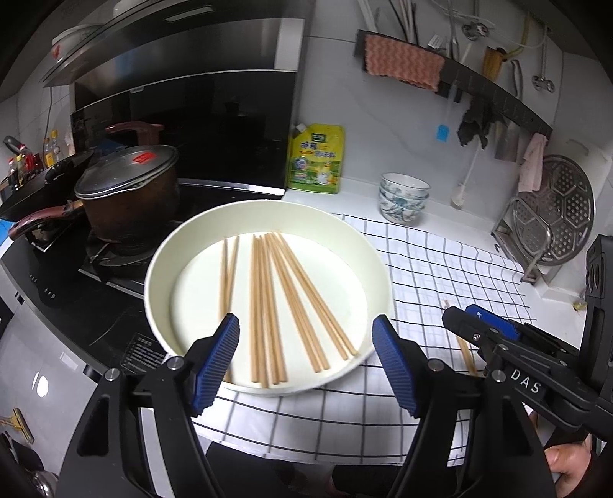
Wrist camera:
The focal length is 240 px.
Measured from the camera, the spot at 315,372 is 0.229 m away.
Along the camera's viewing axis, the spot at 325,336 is 0.263 m out.
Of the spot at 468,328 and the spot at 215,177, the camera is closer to the spot at 468,328.
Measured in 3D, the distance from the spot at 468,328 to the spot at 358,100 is 0.535 m.
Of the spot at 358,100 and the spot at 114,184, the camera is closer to the spot at 114,184.
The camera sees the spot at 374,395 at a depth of 0.231 m.
